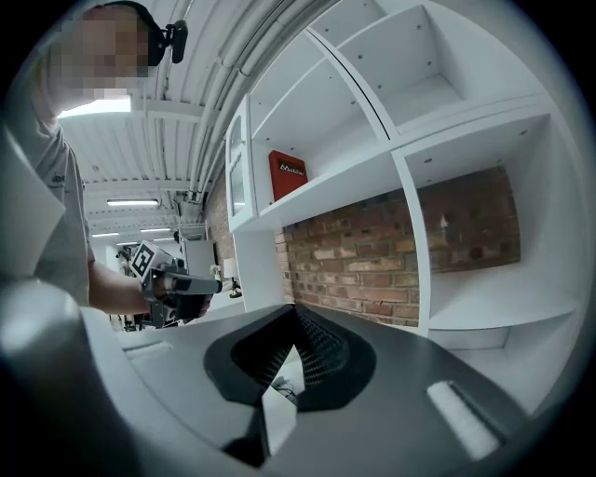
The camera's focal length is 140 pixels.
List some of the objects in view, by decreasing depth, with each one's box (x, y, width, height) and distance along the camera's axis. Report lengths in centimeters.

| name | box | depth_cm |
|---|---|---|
| white table lamp | [224, 258, 18, 40] | 126.1 |
| red box | [269, 151, 39, 50] | 52.4 |

